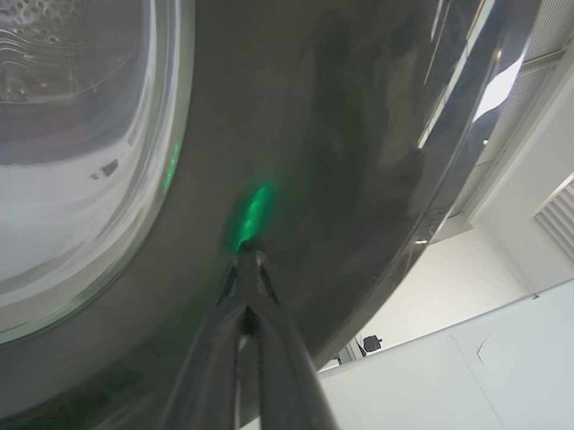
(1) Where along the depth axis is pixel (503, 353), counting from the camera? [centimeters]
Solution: 134.1cm
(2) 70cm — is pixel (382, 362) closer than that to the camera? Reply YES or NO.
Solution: NO
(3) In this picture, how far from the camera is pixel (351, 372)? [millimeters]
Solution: 1417mm
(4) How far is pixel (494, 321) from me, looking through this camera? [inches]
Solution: 55.4in
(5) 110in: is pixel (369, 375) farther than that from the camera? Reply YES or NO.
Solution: NO
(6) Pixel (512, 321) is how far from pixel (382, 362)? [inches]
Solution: 24.6in
